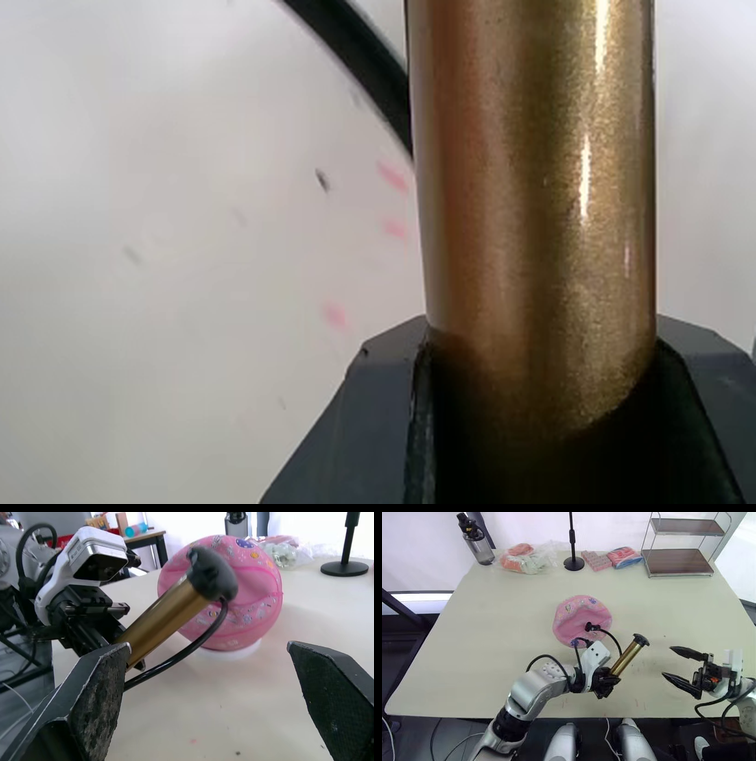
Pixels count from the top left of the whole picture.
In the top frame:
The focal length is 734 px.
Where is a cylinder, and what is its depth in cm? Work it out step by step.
Pixel: (526, 191)
Edge pixels: (420, 232), (652, 229)
Apparent span = sqrt((652 - 420)**2 + (232 - 229)**2) = 232 px
Actual span ~ 2.5 cm
Distance = focal length * actual span / apparent span = 734 * 2.5 / 232 = 7.9 cm
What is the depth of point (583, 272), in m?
0.075
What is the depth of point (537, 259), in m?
0.075
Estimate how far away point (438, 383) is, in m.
0.081
